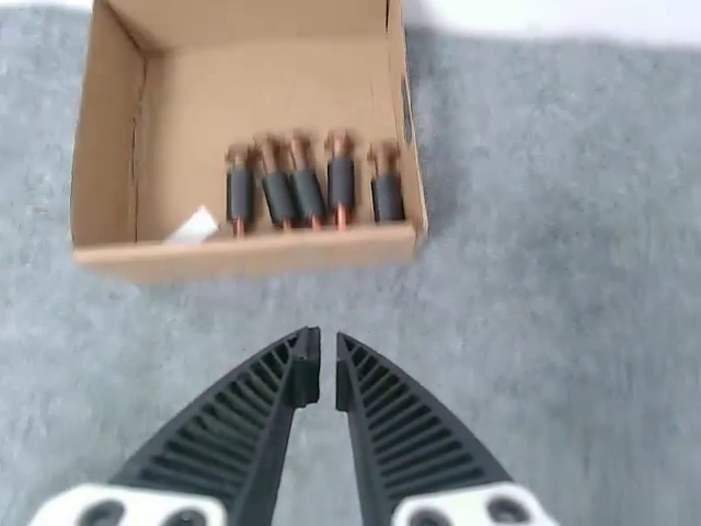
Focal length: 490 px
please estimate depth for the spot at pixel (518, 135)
approximately 34.5 cm
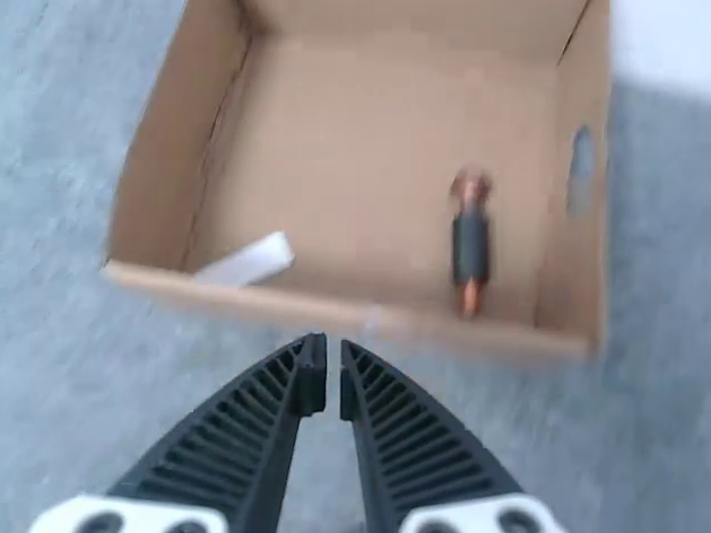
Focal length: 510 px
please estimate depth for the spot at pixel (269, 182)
approximately 27.7 cm
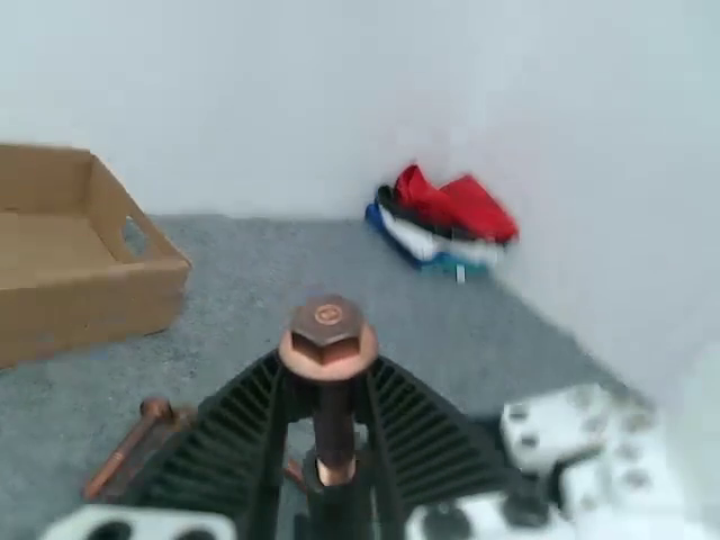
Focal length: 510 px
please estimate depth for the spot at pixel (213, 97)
approximately 53.0 cm
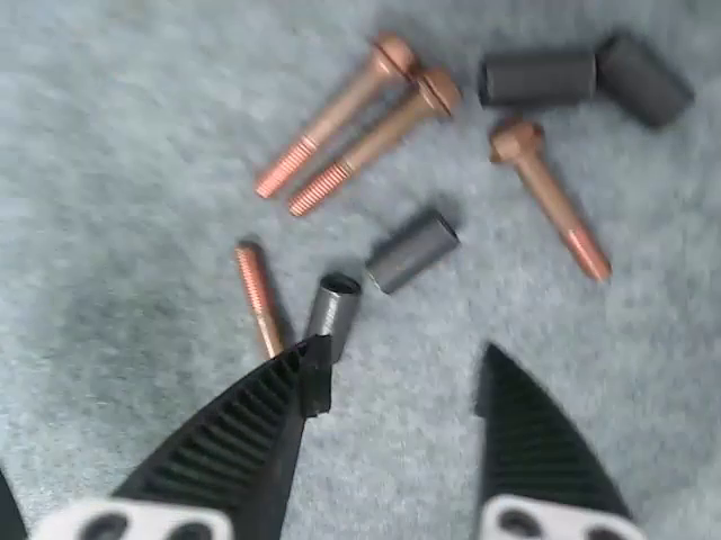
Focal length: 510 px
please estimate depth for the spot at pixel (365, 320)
approximately 21.8 cm
